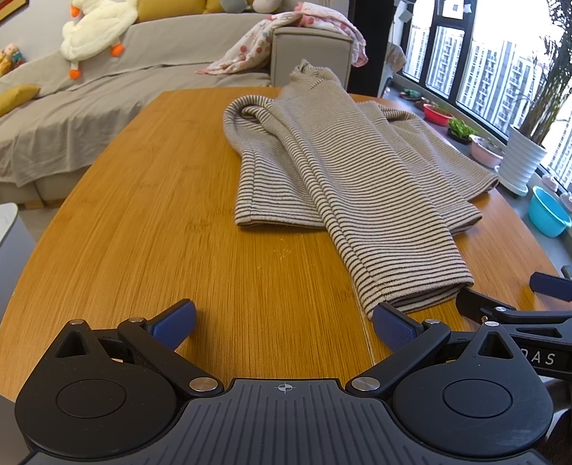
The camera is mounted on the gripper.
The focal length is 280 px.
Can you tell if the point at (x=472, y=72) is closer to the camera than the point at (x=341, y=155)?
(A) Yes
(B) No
B
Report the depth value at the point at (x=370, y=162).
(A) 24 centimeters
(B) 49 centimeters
A
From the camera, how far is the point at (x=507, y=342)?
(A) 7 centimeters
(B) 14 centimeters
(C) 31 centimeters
A
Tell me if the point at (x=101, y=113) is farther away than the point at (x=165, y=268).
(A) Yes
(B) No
A
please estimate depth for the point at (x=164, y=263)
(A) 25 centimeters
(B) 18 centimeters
B
